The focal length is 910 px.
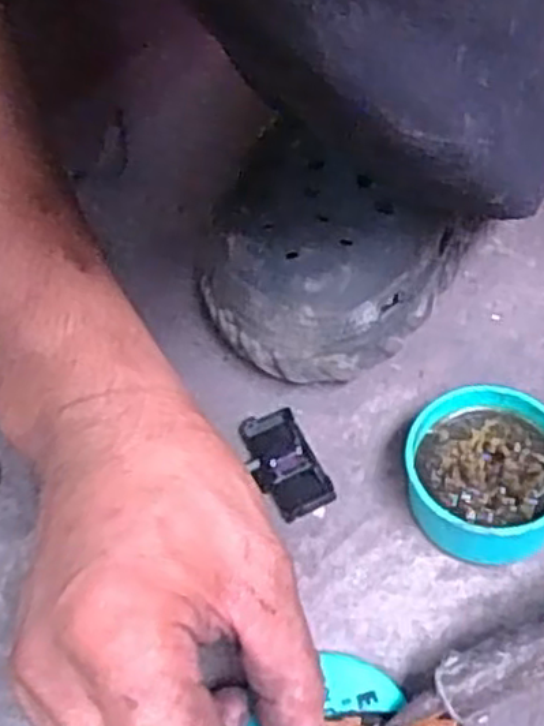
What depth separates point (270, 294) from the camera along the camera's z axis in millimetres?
361

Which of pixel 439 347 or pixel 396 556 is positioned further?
pixel 439 347

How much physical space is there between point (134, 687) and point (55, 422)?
8.8 centimetres

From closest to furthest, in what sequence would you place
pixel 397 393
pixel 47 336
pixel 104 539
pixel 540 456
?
pixel 104 539, pixel 47 336, pixel 540 456, pixel 397 393

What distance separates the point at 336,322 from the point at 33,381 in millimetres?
119

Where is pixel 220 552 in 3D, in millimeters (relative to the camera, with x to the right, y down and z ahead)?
(-14, 52, 271)

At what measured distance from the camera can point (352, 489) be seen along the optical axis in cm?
36.2

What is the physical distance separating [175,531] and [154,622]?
2.7 centimetres

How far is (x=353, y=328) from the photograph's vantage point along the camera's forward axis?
363mm

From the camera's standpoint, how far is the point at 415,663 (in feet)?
1.054

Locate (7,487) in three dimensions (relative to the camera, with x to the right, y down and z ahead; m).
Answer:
(-0.103, 0.047, 0.381)

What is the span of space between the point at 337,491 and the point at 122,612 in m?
0.132

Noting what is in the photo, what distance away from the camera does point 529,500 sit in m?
0.334

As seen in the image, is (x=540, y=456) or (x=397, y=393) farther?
(x=397, y=393)

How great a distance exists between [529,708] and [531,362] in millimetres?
140

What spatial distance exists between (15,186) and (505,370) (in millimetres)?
211

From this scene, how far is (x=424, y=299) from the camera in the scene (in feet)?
1.280

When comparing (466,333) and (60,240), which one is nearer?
(60,240)

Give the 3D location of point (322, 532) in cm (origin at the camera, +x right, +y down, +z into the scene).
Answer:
(2.0, 6.2, 35.2)

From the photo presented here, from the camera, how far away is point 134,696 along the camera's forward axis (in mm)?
241

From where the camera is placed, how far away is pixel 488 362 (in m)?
0.389

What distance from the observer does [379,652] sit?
325 mm

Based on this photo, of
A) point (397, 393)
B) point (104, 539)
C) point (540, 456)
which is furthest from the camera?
point (397, 393)
